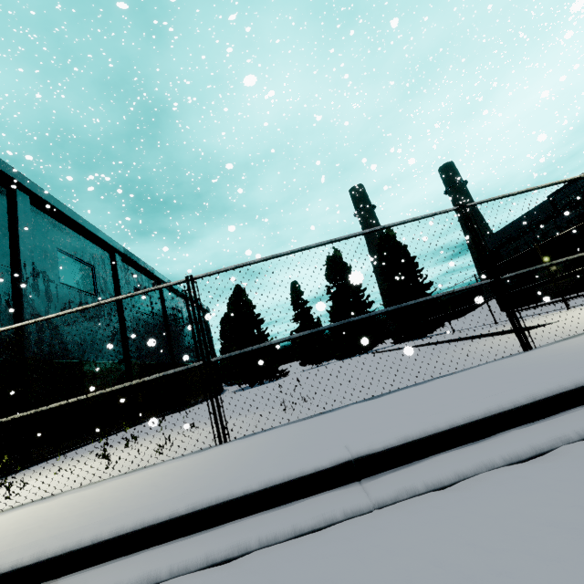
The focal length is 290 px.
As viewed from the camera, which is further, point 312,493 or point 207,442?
point 207,442

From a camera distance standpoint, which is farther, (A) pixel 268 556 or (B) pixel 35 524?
(B) pixel 35 524

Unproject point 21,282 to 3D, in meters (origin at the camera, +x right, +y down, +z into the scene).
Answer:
(-14.49, -0.51, 15.64)

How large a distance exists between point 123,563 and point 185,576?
0.64 meters

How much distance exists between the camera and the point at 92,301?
22.2 m

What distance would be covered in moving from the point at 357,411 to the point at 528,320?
1125 cm

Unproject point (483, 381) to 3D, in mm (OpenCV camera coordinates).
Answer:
(2541, 1195, 3881)

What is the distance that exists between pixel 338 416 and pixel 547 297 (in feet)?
21.8

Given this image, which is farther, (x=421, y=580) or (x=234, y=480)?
(x=234, y=480)

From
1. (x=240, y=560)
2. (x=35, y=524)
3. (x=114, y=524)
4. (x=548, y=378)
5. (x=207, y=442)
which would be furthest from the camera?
(x=207, y=442)

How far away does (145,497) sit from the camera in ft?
10.3

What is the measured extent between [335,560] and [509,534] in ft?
3.22

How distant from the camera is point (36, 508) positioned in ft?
13.5

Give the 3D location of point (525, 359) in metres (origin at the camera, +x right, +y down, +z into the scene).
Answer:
(3.59, 1.05, 4.49)

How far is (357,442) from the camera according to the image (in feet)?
9.28

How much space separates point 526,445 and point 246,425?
490 centimetres

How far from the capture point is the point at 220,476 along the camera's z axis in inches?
122

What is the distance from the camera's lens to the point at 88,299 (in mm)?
21719

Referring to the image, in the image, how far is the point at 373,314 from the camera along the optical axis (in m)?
5.33

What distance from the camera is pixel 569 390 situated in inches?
108

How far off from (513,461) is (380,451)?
3.24ft

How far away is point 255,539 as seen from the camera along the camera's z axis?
210cm

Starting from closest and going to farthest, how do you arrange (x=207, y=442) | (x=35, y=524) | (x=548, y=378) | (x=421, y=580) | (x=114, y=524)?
(x=421, y=580), (x=114, y=524), (x=548, y=378), (x=35, y=524), (x=207, y=442)
